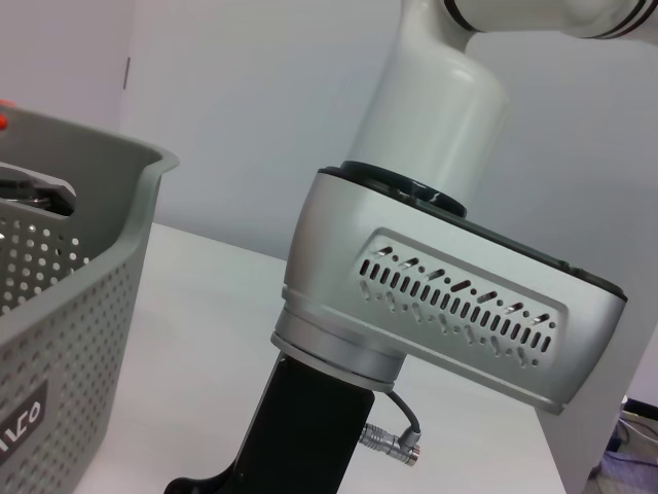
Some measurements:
In terms of distance from the camera, does the surface at (575, 42) exceed the bin wall near (62, 341)? Return a boolean. Answer: True
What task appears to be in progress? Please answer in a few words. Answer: Robotic manipulation beside a basket
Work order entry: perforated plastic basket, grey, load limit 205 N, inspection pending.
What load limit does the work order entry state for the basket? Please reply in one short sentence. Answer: The stated load limit is 205 N.
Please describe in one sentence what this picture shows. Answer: The picture shows a white and silver robotic arm with a black attachment over a white surface, beside a grey perforated plastic basket.
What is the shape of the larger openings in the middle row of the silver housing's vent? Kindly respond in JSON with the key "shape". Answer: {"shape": "elongated slots with rounded ends"}
What's the distance between the surface at (262, 282) and the bin wall near (62, 341)? Measure in mm. Use a full sentence. Answer: The surface at (262, 282) and the bin wall near (62, 341) sit about 513 mm from each other.
